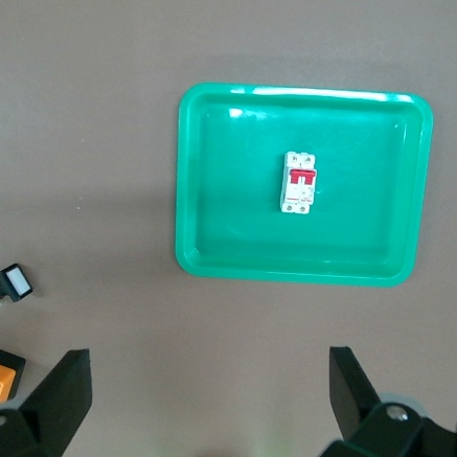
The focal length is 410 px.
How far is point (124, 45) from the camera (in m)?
0.54
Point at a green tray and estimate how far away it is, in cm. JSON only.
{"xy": [367, 138], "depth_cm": 55.4}
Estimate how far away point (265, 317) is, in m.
0.60
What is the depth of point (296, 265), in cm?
57.8
